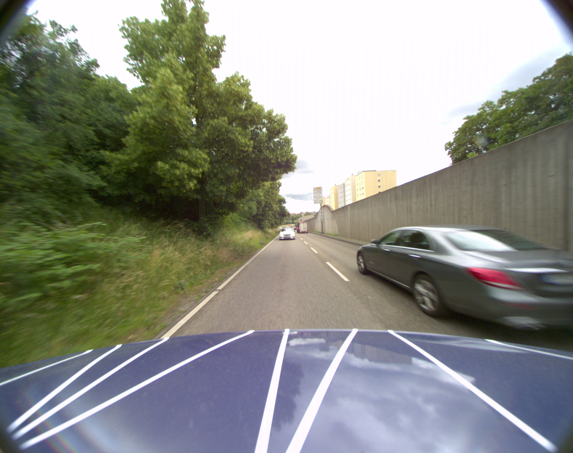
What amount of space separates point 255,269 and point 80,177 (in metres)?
5.86

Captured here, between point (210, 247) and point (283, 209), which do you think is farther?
point (283, 209)

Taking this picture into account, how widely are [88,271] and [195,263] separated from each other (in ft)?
10.1

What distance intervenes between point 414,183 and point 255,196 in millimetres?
17051

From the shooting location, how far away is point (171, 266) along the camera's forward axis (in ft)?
19.8

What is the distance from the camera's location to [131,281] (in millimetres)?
4297

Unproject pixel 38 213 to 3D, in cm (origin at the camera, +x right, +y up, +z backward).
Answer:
(-523, 32, -422)

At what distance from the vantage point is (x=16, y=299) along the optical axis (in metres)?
2.88

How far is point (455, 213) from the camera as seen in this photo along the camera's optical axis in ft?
22.6

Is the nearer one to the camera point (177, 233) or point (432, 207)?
point (432, 207)

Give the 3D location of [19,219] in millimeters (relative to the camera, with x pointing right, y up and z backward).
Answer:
(-5427, 188, -4072)

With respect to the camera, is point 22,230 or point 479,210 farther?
point 479,210

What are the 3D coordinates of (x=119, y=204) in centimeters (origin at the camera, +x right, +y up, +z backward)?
(-753, 109, -899)

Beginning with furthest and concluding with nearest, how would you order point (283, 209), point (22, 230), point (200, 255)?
point (283, 209) > point (200, 255) > point (22, 230)

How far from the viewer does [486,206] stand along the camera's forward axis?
581 cm

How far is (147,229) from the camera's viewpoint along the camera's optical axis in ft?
25.9

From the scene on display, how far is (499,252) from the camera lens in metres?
2.33

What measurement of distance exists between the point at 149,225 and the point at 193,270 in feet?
10.7

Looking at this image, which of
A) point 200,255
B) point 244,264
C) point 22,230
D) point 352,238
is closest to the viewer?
point 22,230

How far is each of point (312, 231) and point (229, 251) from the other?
37.7 m

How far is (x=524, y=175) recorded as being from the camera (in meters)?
4.78

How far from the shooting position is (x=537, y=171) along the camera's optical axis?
4564 mm

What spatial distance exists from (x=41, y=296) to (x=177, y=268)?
11.5ft
